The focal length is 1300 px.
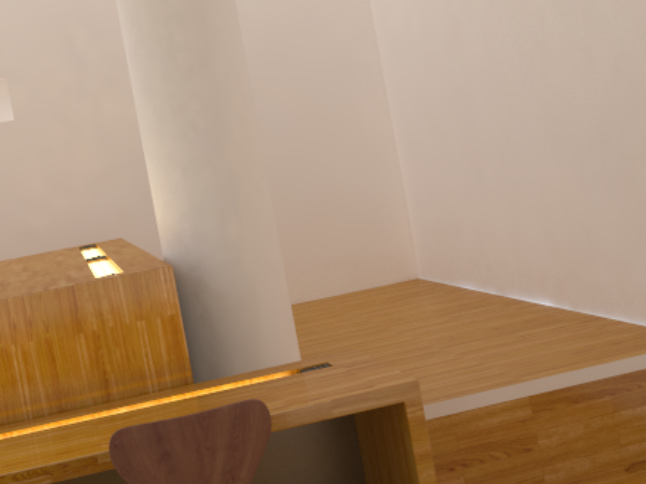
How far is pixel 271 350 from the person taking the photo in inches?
184

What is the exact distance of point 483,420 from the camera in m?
4.35

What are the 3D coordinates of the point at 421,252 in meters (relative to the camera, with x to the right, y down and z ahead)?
(0.60, 0.06, 7.96)

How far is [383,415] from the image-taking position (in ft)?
12.5

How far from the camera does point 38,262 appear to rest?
6.08m

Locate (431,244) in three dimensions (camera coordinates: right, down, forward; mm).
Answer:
(643, 15, 7707)

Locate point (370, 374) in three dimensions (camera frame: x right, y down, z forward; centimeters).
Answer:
(13, 37, 374)

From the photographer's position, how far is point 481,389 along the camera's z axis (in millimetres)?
4398

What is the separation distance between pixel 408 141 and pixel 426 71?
0.72m

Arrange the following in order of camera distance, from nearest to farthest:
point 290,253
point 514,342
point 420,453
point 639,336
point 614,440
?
point 420,453 → point 614,440 → point 639,336 → point 514,342 → point 290,253

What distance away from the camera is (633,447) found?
4466 mm

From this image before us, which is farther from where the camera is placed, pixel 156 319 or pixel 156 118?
pixel 156 118

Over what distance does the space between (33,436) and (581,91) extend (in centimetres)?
258

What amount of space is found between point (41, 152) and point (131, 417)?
4.13m

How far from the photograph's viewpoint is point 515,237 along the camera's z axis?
20.5 feet

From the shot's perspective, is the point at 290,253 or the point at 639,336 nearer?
the point at 639,336

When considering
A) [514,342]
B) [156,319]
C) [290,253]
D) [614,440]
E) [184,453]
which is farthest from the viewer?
[290,253]

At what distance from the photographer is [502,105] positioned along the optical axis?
6.06 metres

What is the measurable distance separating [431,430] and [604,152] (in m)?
1.43

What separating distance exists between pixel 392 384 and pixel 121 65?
4630mm

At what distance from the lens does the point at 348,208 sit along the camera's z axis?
8.00 m

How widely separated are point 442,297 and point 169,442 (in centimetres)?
396

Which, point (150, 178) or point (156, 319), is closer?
point (156, 319)
